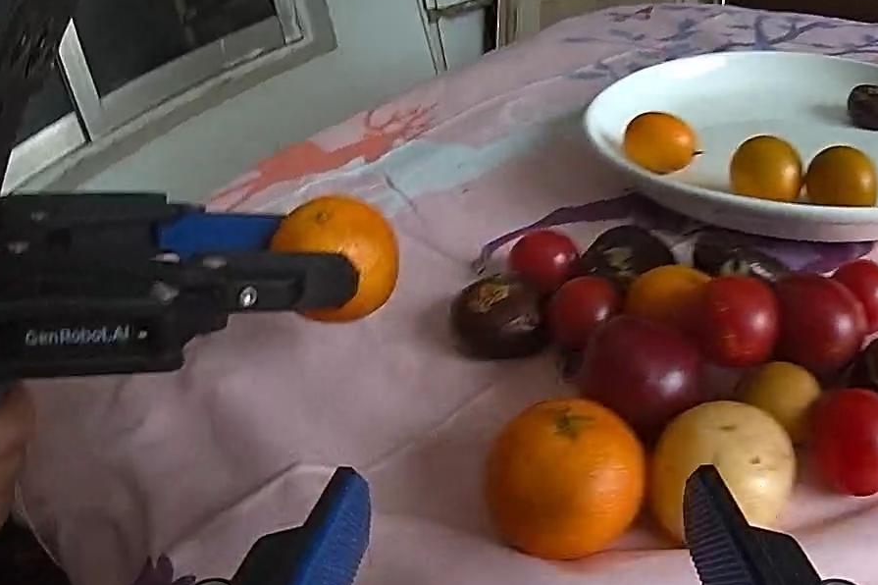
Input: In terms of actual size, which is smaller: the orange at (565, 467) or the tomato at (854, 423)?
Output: The tomato
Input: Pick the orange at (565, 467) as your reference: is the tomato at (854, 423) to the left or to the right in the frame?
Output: Right
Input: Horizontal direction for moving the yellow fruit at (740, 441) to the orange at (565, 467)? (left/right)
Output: Left
